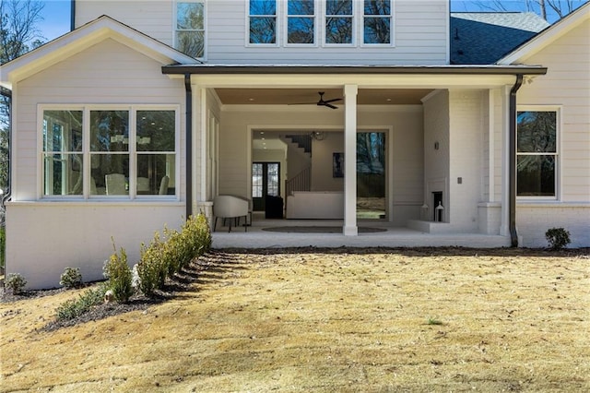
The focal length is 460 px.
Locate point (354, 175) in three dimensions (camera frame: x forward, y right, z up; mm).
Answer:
(8812, 1128, 393)

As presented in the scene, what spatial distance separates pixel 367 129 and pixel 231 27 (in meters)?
4.33

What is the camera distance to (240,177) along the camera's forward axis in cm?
1202

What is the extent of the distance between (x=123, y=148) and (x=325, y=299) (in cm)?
562

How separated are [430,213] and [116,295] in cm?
780

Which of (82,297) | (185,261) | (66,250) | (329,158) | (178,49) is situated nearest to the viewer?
(82,297)

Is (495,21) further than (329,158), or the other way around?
(329,158)

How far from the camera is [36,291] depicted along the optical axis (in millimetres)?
8461

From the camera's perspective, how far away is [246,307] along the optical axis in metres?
4.67

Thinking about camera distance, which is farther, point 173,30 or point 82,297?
point 173,30

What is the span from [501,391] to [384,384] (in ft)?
2.27

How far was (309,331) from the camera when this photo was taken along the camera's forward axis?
3916mm

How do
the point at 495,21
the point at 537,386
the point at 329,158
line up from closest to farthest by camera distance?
the point at 537,386
the point at 495,21
the point at 329,158

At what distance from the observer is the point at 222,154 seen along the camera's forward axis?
1204 centimetres

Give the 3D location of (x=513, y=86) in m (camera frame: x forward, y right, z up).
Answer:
(8.66, 4.08, 2.05)

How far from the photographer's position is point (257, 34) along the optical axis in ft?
33.1

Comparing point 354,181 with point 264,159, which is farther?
point 264,159

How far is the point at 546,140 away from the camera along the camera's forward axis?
9.12m

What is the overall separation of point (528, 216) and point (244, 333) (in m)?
7.16

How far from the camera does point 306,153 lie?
60.3ft

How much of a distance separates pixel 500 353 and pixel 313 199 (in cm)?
952

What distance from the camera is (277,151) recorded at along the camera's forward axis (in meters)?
19.4

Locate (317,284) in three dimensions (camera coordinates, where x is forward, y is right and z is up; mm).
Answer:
(5742, 279, -1088)
